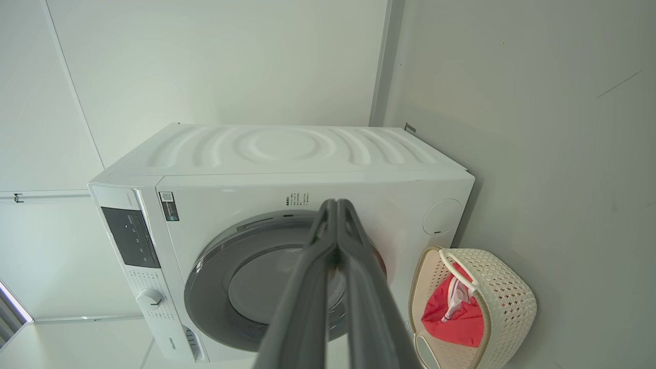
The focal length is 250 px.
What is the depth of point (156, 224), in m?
0.497
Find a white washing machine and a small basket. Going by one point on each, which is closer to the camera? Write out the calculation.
White washing machine: pixel (208, 199), depth ≈ 50.3 cm
Small basket: pixel (504, 296), depth ≈ 45.5 cm
Depths: 45.5 < 50.3
Answer: small basket
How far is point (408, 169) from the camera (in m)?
0.588
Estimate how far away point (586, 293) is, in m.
0.394
